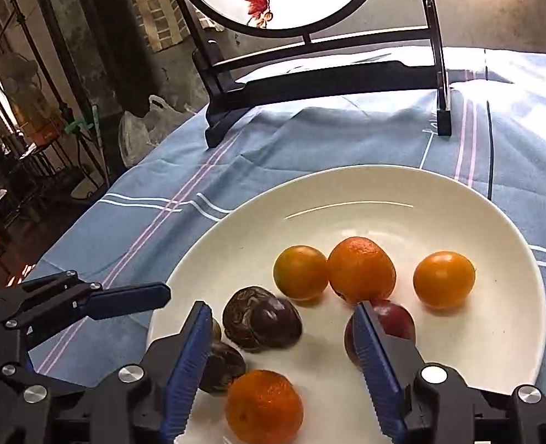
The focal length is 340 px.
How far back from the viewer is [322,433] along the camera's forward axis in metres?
0.160

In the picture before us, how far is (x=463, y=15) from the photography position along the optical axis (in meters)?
0.776

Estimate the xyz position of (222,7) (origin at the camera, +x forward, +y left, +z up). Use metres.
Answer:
(0.407, 0.073, 0.302)

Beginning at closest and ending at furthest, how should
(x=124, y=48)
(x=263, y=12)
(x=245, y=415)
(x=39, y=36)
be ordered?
1. (x=245, y=415)
2. (x=263, y=12)
3. (x=124, y=48)
4. (x=39, y=36)

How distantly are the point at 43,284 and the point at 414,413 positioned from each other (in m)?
0.211

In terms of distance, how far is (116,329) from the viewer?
10.86 inches

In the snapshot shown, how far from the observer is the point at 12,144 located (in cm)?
307.8

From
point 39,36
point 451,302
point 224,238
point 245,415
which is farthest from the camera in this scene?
point 39,36

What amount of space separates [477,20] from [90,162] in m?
2.299

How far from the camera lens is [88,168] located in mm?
2149

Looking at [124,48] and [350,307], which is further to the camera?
[124,48]

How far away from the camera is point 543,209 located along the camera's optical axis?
0.711 ft

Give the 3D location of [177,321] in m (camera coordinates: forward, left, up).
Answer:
(0.235, 0.070, -0.073)

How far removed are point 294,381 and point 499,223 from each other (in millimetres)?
166

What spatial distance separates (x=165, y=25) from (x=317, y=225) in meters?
1.140

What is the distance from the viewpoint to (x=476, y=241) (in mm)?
200

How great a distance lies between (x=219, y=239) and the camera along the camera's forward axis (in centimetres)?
28.4

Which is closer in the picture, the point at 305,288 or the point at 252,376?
the point at 252,376

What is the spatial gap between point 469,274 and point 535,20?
1024 mm

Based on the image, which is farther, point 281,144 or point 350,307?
point 281,144

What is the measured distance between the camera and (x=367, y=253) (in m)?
0.191

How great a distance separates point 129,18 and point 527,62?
5.283 ft

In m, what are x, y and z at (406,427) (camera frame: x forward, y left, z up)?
(0.061, -0.029, -0.046)
